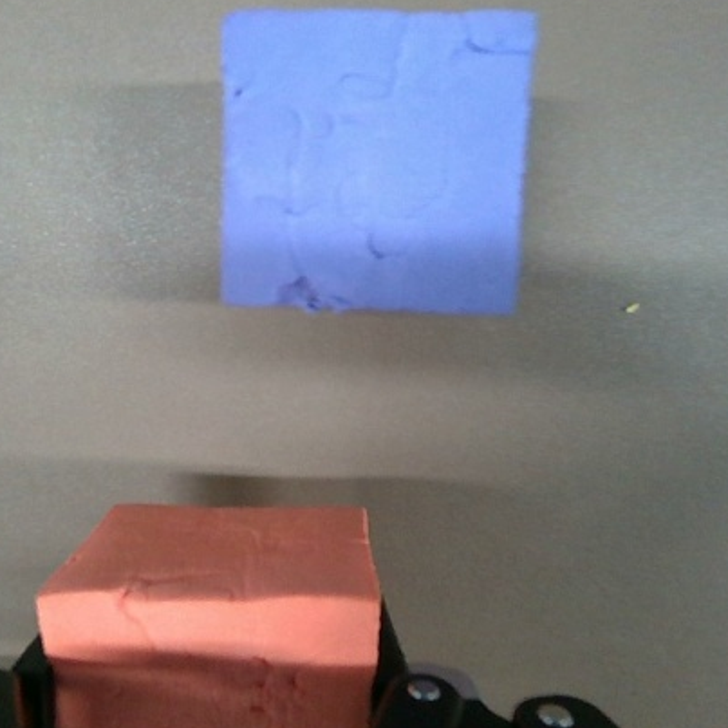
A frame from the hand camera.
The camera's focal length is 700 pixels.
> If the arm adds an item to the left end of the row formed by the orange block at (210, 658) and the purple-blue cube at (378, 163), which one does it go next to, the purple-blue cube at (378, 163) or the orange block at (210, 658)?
The orange block.
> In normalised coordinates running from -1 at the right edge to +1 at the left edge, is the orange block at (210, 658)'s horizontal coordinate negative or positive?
Positive.
